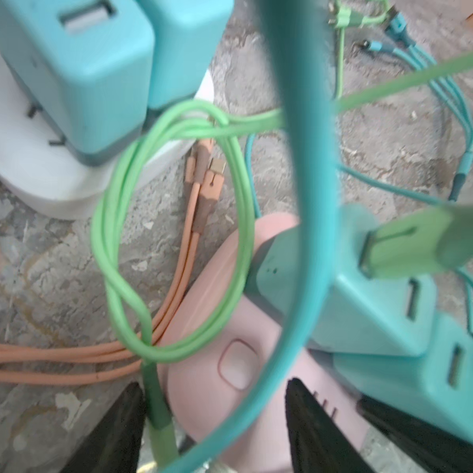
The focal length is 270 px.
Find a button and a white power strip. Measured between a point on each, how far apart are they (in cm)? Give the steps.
Button: at (239, 365), depth ~ 10.4 cm
White power strip: at (6, 136), depth ~ 8.8 cm
Difference across the image ~ 11.1 cm
Depth difference = 10.4 - 8.8 = 1.6 cm
Distance = sqrt(difference across the image**2 + depth difference**2) = sqrt(11.1**2 + 1.6**2) = 11.2 cm
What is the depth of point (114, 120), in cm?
7.7
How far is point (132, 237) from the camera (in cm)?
12.8
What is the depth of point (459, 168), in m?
0.230
